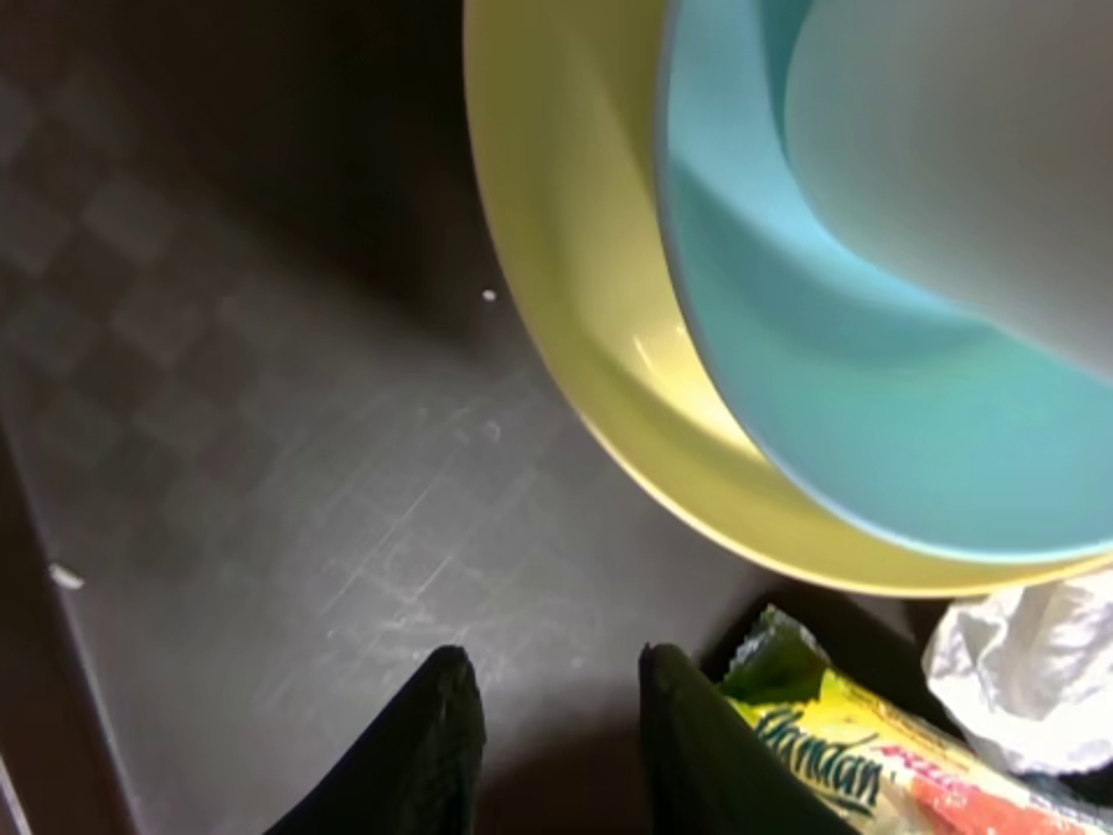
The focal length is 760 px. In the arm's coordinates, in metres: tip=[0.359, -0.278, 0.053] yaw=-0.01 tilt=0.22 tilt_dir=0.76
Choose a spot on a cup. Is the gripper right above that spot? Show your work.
Cup: pixel (1102, 228)
Spot straight below the gripper: (498, 508)
Offset right in the image ≈ 0.039 m
Offset up in the image ≈ 0.058 m
Image right, in the arm's axes = (cos(yaw), sin(yaw)) = (cos(-0.01), sin(-0.01)) = (1.000, -0.010)
Image up, in the arm's axes = (-sin(yaw), cos(yaw)) = (0.010, 1.000)
Move = offset right × image right + offset up × image up = 0.039 × (1.000, -0.010) + 0.058 × (0.010, 1.000) = (0.040, 0.058) m
Target = tip + move = (0.359, -0.278) + (0.040, 0.058) = (0.399, -0.220) m
Length of the move = √(0.040² + 0.058²) = 0.070 m
Lined up (within 0.02 m)? 0.070 ≥ 0.02, so no
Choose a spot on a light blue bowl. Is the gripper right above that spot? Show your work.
Light blue bowl: pixel (972, 451)
Spot straight below the gripper: (498, 508)
Offset right in the image ≈ 0.074 m
Offset up in the image ≈ 0.021 m
Image right, in the arm's axes = (cos(yaw), sin(yaw)) = (cos(-0.01), sin(-0.01)) = (1.000, -0.010)
Image up, in the arm's axes = (-sin(yaw), cos(yaw)) = (0.010, 1.000)
Move = offset right × image right + offset up × image up = 0.074 × (1.000, -0.010) + 0.021 × (0.010, 1.000) = (0.074, 0.020) m
Target = tip + move = (0.359, -0.278) + (0.074, 0.020) = (0.433, -0.258) m
Length of the move = √(0.074² + 0.020²) = 0.077 m
Lined up (within 0.02 m)? 0.077 ≥ 0.02, so no
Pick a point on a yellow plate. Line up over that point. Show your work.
Yellow plate: pixel (559, 54)
Spot straight below the gripper: (498, 508)
Offset right in the image ≈ 0.008 m
Offset up in the image ≈ 0.080 m
Image right, in the arm's axes = (cos(yaw), sin(yaw)) = (cos(-0.01), sin(-0.01)) = (1.000, -0.010)
Image up, in the arm's axes = (-sin(yaw), cos(yaw)) = (0.010, 1.000)
Move = offset right × image right + offset up × image up = 0.008 × (1.000, -0.010) + 0.080 × (0.010, 1.000) = (0.009, 0.080) m
Target = tip + move = (0.359, -0.278) + (0.009, 0.080) = (0.368, -0.198) m
Length of the move = √(0.009² + 0.080²) = 0.081 m
Lined up before the move (within 0.02 m)? 0.081 ≥ 0.02, so no
